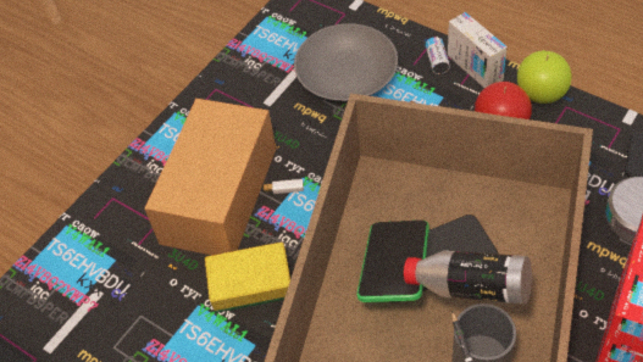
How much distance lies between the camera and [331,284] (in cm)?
114.7

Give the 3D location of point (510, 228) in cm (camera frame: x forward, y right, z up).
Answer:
(117.2, 23.9, -6.0)

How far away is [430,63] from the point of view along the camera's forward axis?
1.349 m

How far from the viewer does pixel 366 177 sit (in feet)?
4.057

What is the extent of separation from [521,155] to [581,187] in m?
0.123

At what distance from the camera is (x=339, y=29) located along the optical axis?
1.366m

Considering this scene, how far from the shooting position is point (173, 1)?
240.2 cm

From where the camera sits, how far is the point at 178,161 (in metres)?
1.174

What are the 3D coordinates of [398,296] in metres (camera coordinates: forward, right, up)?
(1.050, 0.087, -0.130)

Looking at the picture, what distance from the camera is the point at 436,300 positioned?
44.19 inches

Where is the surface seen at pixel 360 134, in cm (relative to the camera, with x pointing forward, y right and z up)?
(122.0, 5.1, 6.1)

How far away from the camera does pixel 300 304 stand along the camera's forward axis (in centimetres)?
104.8

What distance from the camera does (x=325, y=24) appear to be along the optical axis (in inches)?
55.62
